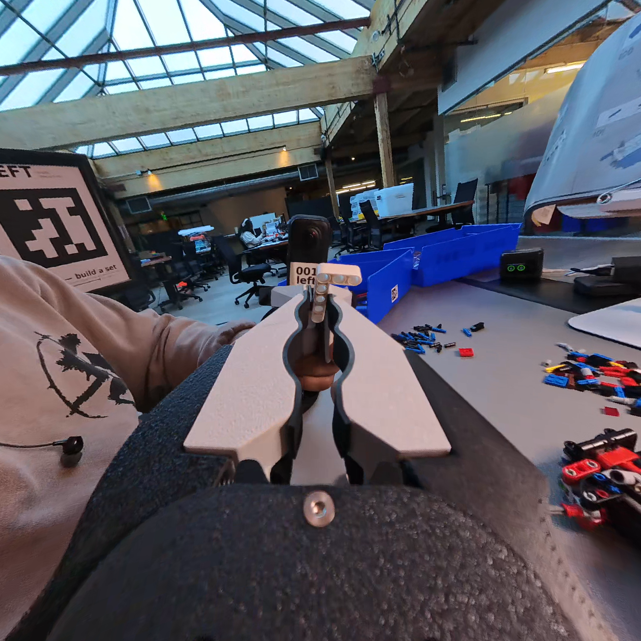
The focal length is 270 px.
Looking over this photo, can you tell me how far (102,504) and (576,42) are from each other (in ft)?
20.25

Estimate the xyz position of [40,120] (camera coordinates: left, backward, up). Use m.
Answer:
(4.116, -3.959, 2.946)

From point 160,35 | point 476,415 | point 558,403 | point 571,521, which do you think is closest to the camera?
point 476,415

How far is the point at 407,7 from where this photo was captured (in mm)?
3637

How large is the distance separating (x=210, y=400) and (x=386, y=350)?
0.190ft

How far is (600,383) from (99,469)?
18.08 inches

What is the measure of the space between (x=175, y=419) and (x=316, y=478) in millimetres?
201

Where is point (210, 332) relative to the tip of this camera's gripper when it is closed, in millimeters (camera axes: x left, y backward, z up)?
(174, -272, -33)

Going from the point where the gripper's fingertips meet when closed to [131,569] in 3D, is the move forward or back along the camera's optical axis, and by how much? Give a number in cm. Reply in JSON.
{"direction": "back", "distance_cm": 11.0}

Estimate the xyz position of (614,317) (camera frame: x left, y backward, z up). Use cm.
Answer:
(-40.3, -36.9, 0.4)

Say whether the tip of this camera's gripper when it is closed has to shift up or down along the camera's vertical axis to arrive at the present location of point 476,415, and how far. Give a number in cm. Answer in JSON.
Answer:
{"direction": "down", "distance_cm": 4.0}

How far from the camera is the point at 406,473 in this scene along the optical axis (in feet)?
0.20

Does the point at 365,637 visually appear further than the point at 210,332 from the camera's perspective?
No

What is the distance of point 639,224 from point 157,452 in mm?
5698

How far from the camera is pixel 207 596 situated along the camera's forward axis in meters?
0.04

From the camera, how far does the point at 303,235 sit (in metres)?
0.29

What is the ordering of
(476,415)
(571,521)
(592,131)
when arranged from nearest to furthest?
1. (476,415)
2. (571,521)
3. (592,131)

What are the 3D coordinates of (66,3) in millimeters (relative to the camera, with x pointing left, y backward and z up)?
(3702, -3927, 4633)

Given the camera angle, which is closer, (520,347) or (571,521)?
(571,521)

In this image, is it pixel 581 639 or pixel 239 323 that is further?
pixel 239 323

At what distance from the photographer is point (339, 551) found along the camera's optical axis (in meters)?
0.04

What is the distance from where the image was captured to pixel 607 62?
326 mm

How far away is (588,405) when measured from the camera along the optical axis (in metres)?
0.25

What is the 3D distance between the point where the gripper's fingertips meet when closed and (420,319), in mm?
396

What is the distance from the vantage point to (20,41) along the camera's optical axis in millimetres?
3934

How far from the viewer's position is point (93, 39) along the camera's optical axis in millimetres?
4406

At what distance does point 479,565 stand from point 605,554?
19.7 centimetres
